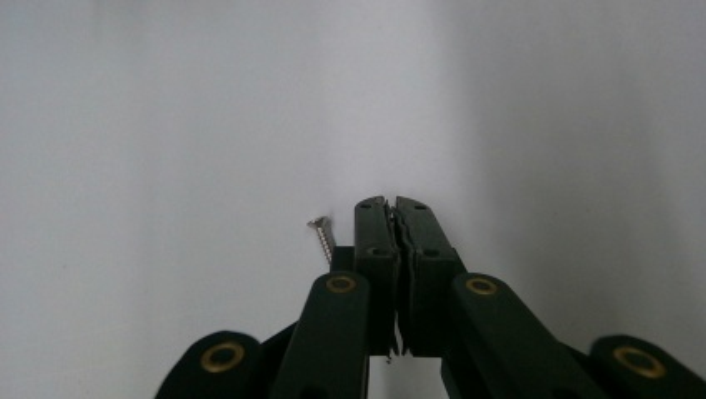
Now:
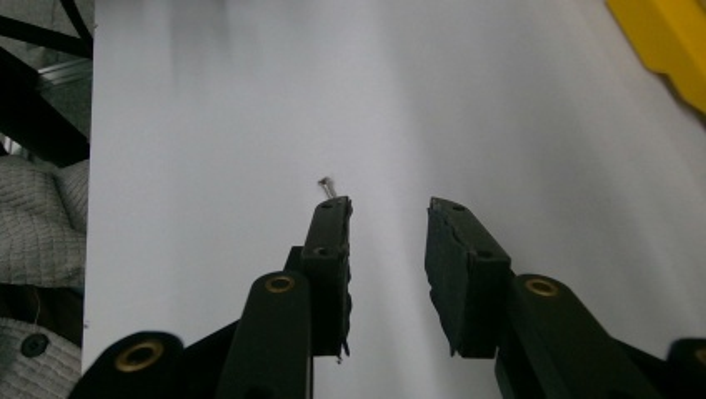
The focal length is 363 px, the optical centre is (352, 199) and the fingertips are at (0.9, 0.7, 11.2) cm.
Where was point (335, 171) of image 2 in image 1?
[332, 208]
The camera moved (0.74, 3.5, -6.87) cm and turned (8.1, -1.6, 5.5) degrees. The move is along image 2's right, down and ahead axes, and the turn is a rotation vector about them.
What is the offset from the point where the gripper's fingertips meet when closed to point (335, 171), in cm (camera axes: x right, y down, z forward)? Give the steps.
In image 1: (332, 208)
Lens distortion: small
Without the rotation = (332, 208) rotated by (-8.1, 1.6, -5.5) degrees = (345, 261)
Shift in y = 261 − 171 = 90 px
Pixels from centre = 261 − 199 = 62 px
Depth = (focal length × move down − pixels from centre × move ahead) / shift = (363 × 3.5 − 62 × (-6.87)) / 90 = (1270.5 − (-425.94)) / 90 = 1696.44 / 90 = 18.8 cm
Right of the camera = (x − centre x) × depth / focal length = (335 − 352) × 18.8 / 363 = -0.9 cm
Down from the camera = (y − centre y) × depth / focal length = (171 − 199) × 18.8 / 363 = -1.5 cm
Offset = (right, down, depth) − fingertips = (-0.9, -1.5, 18.8) − (0.9, 0.7, 11.2) = (-1.8, -2.2, 7.6) cm
Would closing now pinch that exact spot? no
